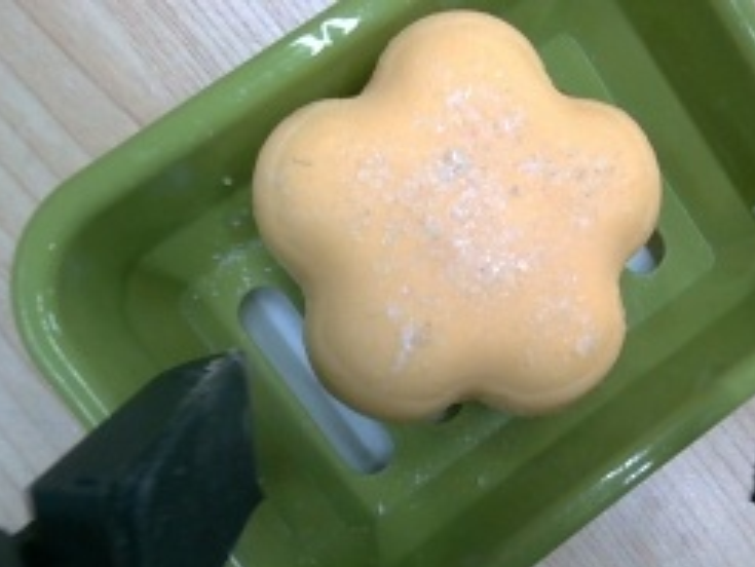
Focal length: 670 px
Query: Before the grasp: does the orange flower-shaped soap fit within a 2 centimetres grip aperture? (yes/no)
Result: no
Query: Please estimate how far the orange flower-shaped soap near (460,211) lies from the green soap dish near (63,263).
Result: 6 centimetres
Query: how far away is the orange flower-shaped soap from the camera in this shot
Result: 8 centimetres
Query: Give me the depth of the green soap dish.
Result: 10 centimetres
